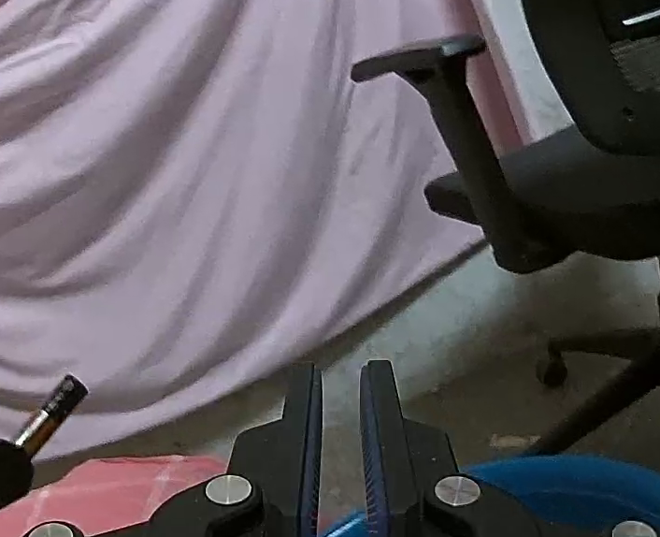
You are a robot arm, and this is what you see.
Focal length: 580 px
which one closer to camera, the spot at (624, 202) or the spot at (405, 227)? It looks like the spot at (624, 202) is nearer.
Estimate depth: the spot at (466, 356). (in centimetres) The depth is 120.4 centimeters.
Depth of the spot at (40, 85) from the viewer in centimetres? It's about 94.3 centimeters away.
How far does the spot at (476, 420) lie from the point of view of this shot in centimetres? Estimated at 106.9 centimeters.
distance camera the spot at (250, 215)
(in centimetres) Depth: 106.1 centimeters.
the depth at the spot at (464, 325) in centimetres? The depth is 118.6 centimeters.
